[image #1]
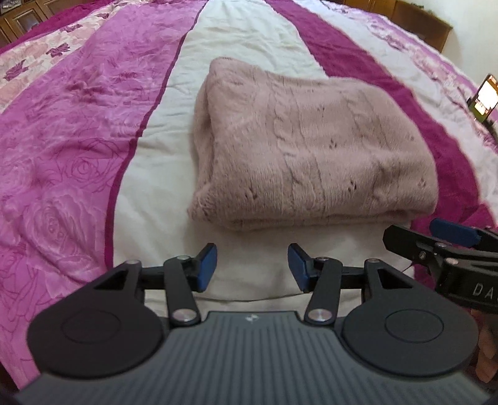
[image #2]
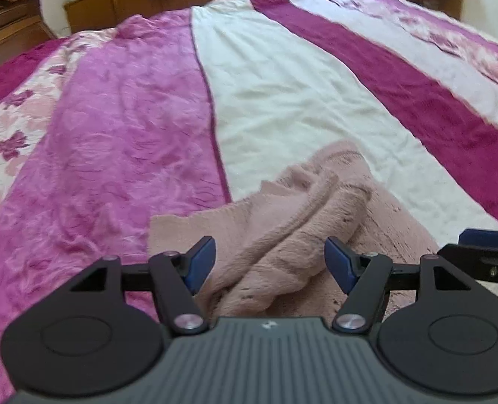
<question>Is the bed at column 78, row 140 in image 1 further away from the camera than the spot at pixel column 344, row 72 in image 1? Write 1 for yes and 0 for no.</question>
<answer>0</answer>
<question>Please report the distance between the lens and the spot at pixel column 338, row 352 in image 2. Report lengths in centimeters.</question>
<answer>5.1 cm</answer>
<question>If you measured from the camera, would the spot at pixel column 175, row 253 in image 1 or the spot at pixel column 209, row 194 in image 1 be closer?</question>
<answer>The spot at pixel column 209, row 194 in image 1</answer>
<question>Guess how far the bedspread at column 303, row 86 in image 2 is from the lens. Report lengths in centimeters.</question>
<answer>46.2 cm</answer>
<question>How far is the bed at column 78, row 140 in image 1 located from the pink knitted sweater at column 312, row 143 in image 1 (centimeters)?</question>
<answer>26.0 cm</answer>
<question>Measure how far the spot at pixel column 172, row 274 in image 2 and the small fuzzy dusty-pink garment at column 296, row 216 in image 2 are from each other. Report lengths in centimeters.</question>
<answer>11.1 cm</answer>
